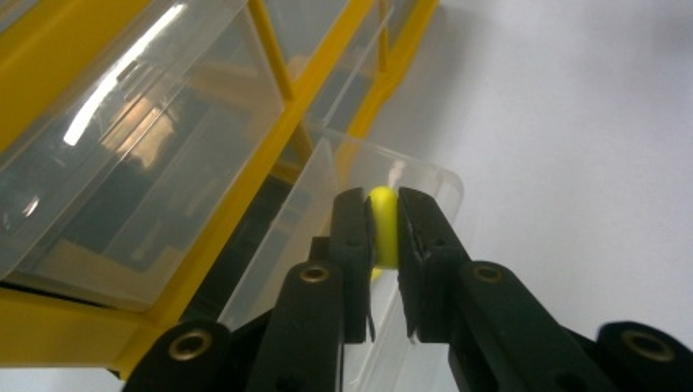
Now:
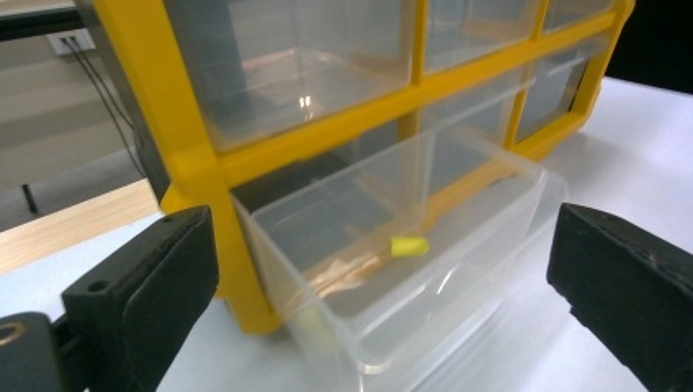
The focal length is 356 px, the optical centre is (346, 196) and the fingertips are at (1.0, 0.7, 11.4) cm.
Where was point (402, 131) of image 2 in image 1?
[300, 150]
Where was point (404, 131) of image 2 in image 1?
[301, 149]
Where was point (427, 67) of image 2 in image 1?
[293, 74]
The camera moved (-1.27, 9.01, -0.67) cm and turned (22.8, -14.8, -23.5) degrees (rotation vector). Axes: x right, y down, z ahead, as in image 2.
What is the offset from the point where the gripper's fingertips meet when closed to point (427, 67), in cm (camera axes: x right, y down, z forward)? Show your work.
Same point in image 1: (293, 74)
Lens distortion: small
With the camera's turn undone = (293, 74) rotated by (-22.8, 14.8, 23.5) degrees = (407, 225)
Disparity in y = 225 - 67 = 158 px
Pixels from centre = 225 - 196 = 29 px
Depth = (focal length * move down - pixels from centre * move ahead) / disparity = (356 * 9.01 - 29 * (-0.67)) / 158 = (3207.56 - (-19.43)) / 158 = 3226.99 / 158 = 20.4 cm
Right of the camera = (x - centre x) * depth / focal length = (427 - 346) * 20.4 / 356 = 4.6 cm
Down from the camera = (y - centre y) * depth / focal length = (67 - 196) * 20.4 / 356 = -7.4 cm
Offset = (right, down, depth) - fingertips = (4.6, -7.4, 20.4) - (1.0, 0.7, 11.4) = (3.6, -8.1, 9.0) cm
Would the fingertips close on that exact spot? no
